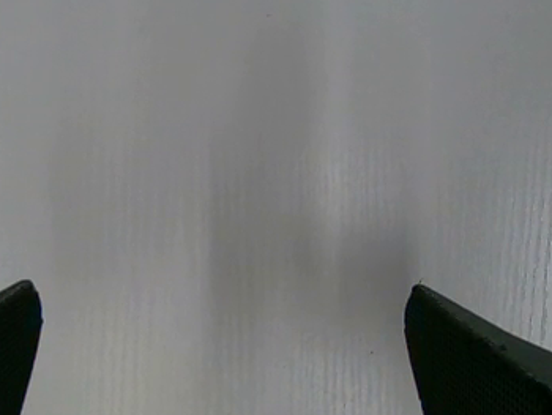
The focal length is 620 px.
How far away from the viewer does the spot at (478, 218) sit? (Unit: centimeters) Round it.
I'd say 24 cm.
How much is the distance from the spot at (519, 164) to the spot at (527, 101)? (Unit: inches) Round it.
1 in or so.
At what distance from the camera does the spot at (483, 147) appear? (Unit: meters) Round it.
Somewhere near 0.23 m.
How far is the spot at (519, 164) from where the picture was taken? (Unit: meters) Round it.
Depth: 0.23 m.
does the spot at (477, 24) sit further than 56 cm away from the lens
no
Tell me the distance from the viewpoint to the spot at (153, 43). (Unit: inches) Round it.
About 10 in.
